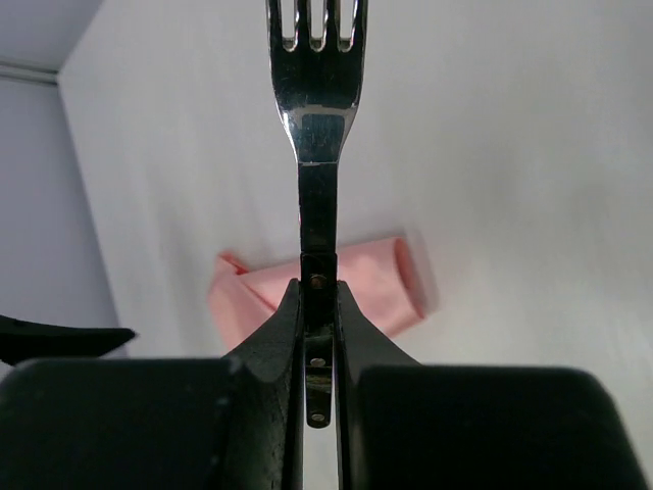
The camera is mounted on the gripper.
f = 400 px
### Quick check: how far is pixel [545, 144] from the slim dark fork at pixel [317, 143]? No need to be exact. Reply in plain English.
About 210 mm apart.

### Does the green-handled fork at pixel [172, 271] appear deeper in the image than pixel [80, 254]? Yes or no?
I don't see a green-handled fork.

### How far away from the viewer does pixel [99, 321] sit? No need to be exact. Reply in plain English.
The depth is 704 mm.

